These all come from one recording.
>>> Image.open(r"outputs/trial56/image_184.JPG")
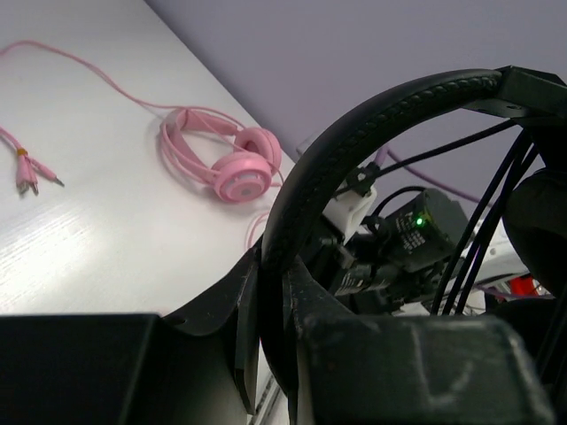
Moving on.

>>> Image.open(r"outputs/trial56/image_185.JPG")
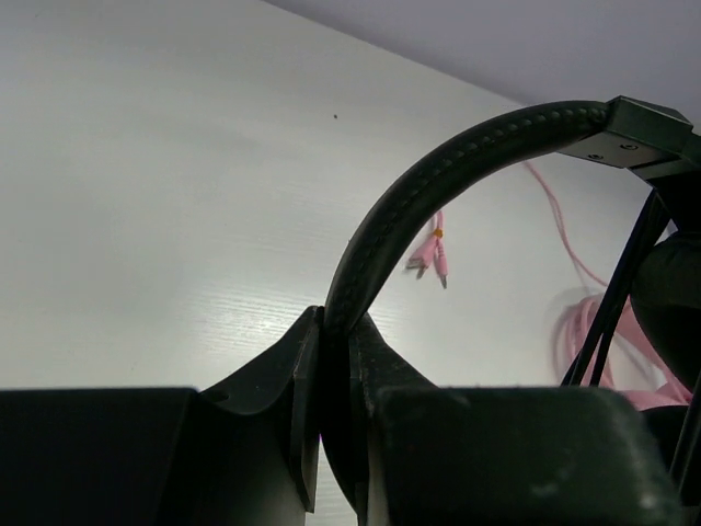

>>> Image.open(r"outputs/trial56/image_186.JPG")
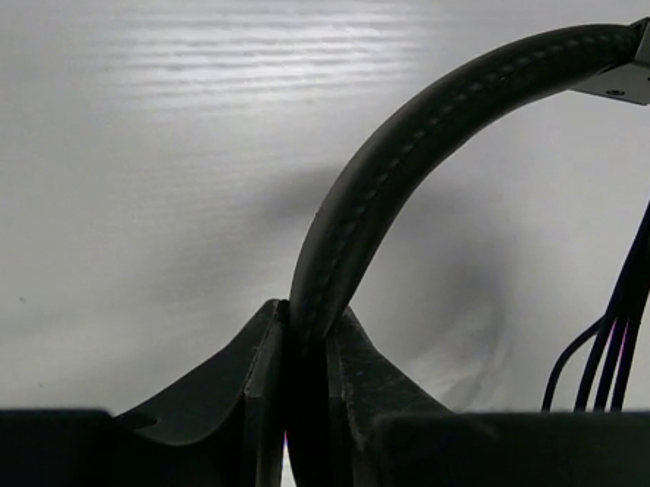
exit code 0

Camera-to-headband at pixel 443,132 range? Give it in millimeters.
117
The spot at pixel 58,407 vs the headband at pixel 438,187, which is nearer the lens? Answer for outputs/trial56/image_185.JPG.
spot at pixel 58,407
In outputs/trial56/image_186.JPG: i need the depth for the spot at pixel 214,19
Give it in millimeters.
207
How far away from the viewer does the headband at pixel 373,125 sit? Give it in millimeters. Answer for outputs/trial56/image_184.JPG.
102
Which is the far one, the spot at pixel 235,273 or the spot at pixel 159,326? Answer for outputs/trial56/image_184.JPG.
spot at pixel 235,273
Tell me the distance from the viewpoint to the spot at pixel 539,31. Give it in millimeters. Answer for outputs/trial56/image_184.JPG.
557
